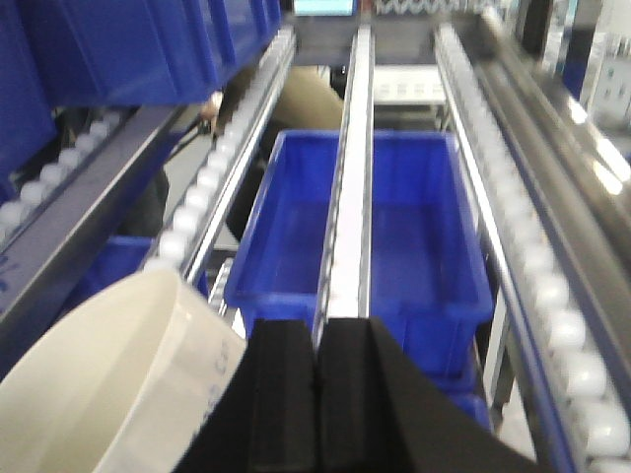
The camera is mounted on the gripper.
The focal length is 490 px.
Operator: How much distance separates the camera from the bin located at [99, 384] in inches?
Robot: 10.5 inches
Operator: which is deeper the open blue crate located at [394, 237] or pixel [597, 409]
Robot: The open blue crate located at [394, 237]
Operator: Quick check: how far is pixel [339, 252] from pixel [394, 283] in inches?
Robot: 17.9 inches
Operator: How far is pixel [339, 252] from where the picture was taken in inches?
Robot: 15.7 inches
